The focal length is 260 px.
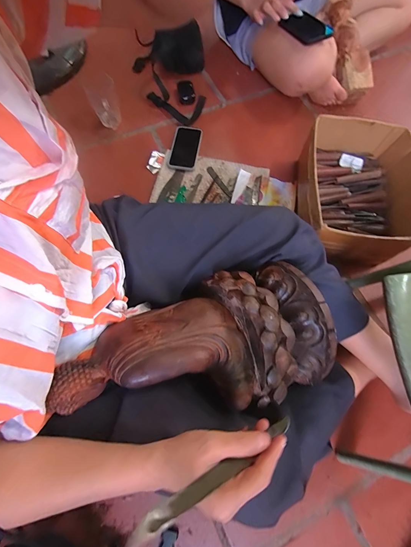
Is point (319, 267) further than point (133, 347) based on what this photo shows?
Yes

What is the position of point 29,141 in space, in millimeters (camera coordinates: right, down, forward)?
(-133, -101, 201)

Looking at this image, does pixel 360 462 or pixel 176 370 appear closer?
pixel 176 370

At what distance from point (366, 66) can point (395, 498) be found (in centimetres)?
108.7

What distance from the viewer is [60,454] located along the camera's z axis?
290mm

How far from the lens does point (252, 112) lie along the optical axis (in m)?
0.840

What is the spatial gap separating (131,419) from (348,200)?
65.5cm

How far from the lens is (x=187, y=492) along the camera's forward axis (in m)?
0.230

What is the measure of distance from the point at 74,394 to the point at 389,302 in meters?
0.427

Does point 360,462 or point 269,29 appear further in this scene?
point 269,29

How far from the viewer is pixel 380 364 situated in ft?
1.537

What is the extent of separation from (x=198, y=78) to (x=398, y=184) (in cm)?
68.1

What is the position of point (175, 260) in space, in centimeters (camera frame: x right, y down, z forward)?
(-4.9, -2.2, 43.4)

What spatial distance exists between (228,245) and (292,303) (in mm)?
135

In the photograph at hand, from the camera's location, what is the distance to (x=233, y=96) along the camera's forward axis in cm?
86.1

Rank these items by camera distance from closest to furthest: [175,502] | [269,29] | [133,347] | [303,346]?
[175,502] < [133,347] < [303,346] < [269,29]

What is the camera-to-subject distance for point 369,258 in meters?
0.617

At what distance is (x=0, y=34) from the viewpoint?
182mm

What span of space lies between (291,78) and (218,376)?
31.04 inches

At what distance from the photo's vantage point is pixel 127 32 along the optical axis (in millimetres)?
834

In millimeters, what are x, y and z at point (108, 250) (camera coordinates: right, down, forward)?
(-131, -31, 359)

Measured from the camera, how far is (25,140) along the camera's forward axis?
197mm

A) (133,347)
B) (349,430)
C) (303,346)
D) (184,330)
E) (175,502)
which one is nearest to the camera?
(175,502)
